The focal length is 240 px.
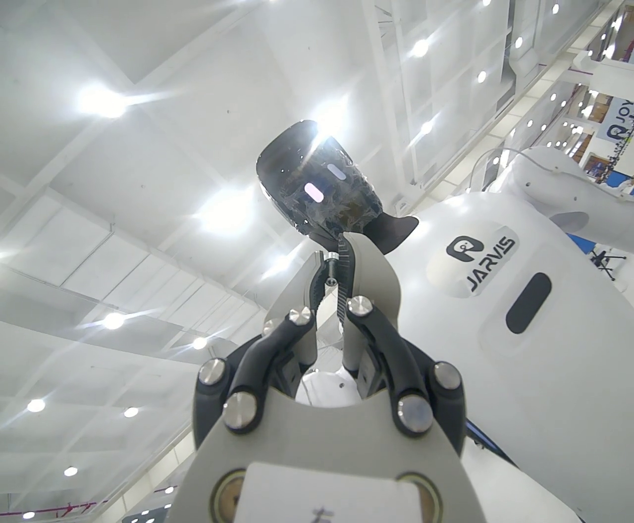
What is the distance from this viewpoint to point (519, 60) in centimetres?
394.4

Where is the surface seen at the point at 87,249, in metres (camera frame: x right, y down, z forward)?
(-2.993, -0.014, 2.749)

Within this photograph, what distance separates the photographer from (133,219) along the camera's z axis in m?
2.90

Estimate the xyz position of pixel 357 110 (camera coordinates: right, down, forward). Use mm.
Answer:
(473, -1992, 3332)

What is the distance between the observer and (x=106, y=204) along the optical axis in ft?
8.75

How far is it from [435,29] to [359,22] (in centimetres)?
131.8

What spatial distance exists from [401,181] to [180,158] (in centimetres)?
358.9

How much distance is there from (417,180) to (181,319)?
502.3cm

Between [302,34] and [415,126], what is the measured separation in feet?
7.65

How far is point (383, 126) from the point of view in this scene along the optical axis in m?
3.63

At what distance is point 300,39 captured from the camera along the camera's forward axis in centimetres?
248.6

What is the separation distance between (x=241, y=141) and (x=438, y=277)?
10.380ft

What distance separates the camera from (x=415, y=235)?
30.1cm

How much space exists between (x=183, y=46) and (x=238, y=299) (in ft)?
11.41

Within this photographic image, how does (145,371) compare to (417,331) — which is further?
(145,371)

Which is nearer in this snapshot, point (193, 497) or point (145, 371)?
point (193, 497)

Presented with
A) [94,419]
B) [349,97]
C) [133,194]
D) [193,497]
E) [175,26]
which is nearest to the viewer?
[193,497]

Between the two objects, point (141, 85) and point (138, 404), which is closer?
point (141, 85)

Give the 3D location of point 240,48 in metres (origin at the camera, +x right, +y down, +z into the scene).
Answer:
(-0.875, -2.079, 2.319)

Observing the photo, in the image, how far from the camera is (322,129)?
1.291ft

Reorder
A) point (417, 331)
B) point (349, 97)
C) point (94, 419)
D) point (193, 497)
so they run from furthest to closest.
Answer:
point (94, 419) > point (349, 97) > point (417, 331) > point (193, 497)

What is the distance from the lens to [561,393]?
0.20 meters

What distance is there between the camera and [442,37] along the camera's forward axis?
3199mm
